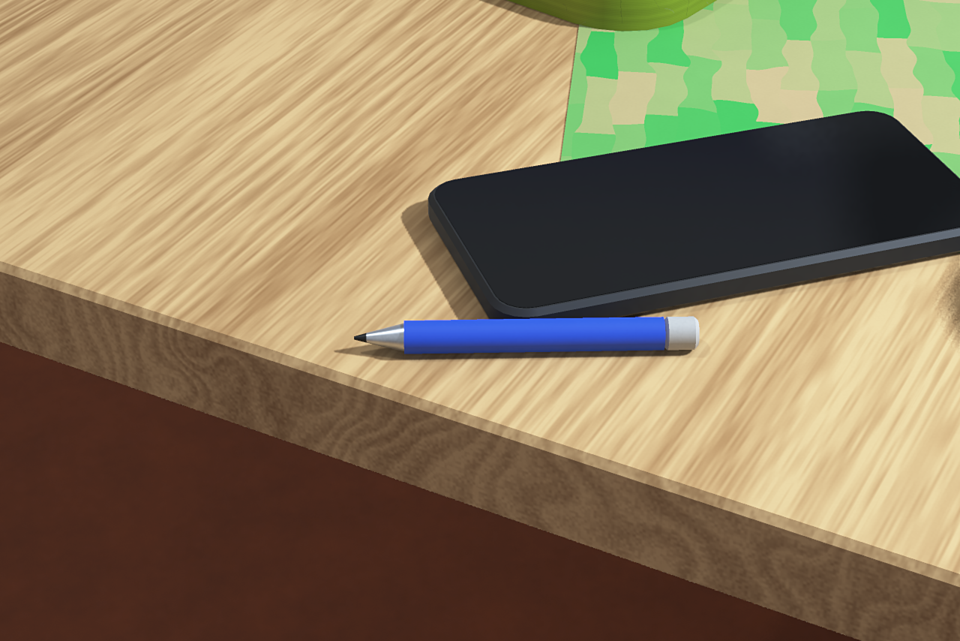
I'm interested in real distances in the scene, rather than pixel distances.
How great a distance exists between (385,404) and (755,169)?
14.4 cm

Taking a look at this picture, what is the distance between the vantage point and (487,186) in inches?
21.74

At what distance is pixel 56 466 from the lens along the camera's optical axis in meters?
1.68

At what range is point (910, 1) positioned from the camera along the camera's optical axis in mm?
675

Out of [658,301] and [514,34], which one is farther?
[514,34]

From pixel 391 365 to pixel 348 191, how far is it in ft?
0.29

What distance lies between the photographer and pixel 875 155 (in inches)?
22.34

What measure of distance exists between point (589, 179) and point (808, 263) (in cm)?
7.2

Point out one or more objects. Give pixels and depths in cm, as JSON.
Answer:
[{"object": "phone", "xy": [698, 218], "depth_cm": 53.8}]

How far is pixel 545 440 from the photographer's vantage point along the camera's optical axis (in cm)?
46.9

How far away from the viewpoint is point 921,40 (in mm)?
649

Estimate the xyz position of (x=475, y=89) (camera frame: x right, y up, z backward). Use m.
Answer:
(-0.001, 0.075, -0.620)

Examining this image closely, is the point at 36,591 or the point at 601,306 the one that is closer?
the point at 601,306

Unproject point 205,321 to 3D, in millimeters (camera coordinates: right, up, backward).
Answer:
(-73, 0, -511)

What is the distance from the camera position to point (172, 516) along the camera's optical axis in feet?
5.31

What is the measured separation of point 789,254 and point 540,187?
0.08m

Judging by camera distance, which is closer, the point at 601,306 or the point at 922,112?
the point at 601,306

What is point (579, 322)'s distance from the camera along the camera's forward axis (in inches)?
19.50
